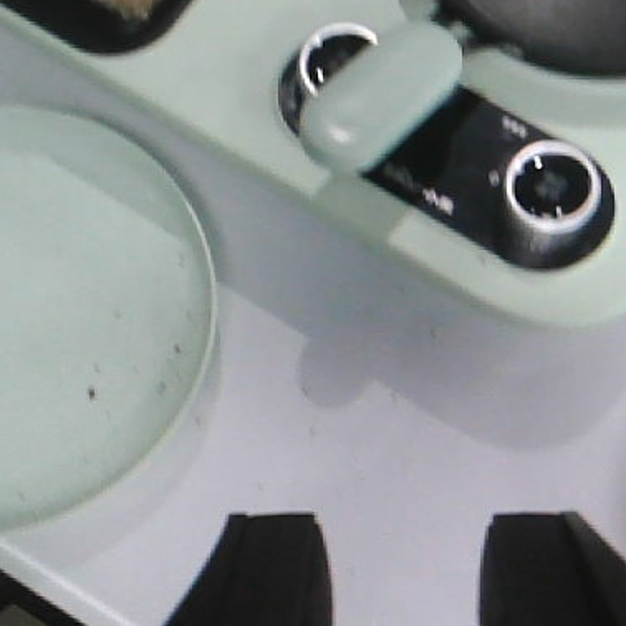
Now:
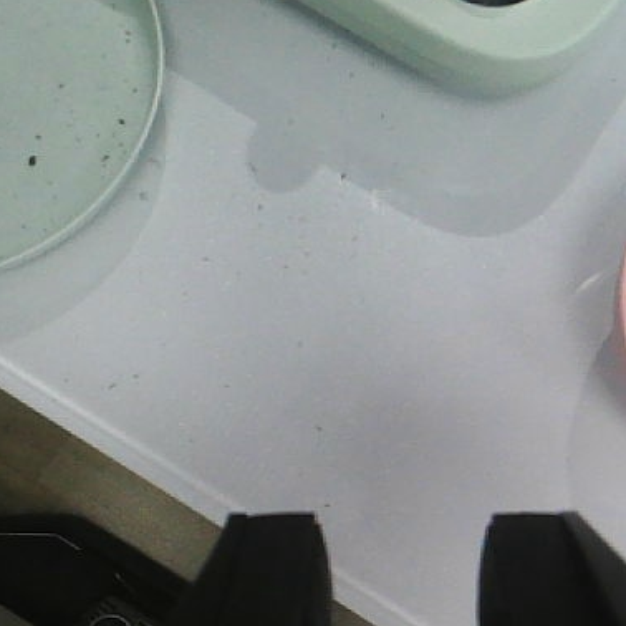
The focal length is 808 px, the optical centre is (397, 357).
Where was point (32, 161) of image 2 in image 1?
[92, 393]
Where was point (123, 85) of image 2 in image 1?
[177, 308]
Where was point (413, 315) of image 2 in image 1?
[465, 540]
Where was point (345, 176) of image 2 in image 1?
[396, 391]
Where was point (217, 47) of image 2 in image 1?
[267, 259]
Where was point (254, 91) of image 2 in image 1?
[304, 305]
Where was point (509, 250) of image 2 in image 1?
[560, 468]
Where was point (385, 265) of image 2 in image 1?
[437, 487]
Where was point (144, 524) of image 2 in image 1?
hidden
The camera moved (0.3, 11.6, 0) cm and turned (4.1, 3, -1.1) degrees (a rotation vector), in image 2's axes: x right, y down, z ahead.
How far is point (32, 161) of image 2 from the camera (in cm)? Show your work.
Same point in image 1: (92, 393)
Lens distortion: small
With the camera's turn undone = (92, 393) rotated by (-4.1, -3, 1.1) degrees = (40, 446)
Shift in y = 446 − 161 = 285 px
Pixels from centre = 446 − 357 = 89 px
Depth = (focal length × move down − pixels from centre × move ahead) ÷ shift = (808 × 11.6 − 89 × 0) ÷ 285 = (9372.8 − 0) ÷ 285 = 9372.8 ÷ 285 = 32.9 cm
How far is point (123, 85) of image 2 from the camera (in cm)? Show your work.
Same point in image 1: (177, 308)
Lens distortion: small
With the camera's turn undone = (177, 308) rotated by (-4.1, -3, 1.1) degrees = (132, 361)
Shift in y = 361 − 85 = 276 px
Pixels from centre = 361 − 357 = 4 px
Depth = (focal length × move down − pixels from centre × move ahead) ÷ shift = (808 × 11.6 − 4 × 0) ÷ 276 = (9372.8 − 0) ÷ 276 = 9372.8 ÷ 276 = 34.0 cm
